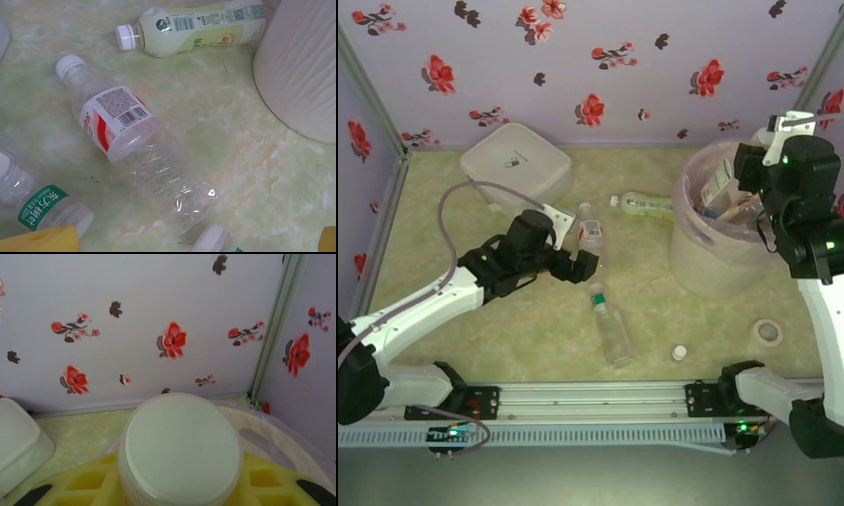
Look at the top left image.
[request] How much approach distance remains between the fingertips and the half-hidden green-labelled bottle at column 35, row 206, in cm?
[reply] Looks like 8.0 cm.
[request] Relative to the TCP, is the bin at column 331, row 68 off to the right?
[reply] yes
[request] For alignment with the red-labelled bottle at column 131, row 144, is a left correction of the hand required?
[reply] yes
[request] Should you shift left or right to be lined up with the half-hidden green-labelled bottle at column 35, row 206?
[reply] For the half-hidden green-labelled bottle at column 35, row 206, it's left.
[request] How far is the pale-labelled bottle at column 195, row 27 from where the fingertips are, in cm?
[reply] roughly 29.2 cm
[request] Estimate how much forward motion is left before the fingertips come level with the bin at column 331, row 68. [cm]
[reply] Around 17.1 cm to go.
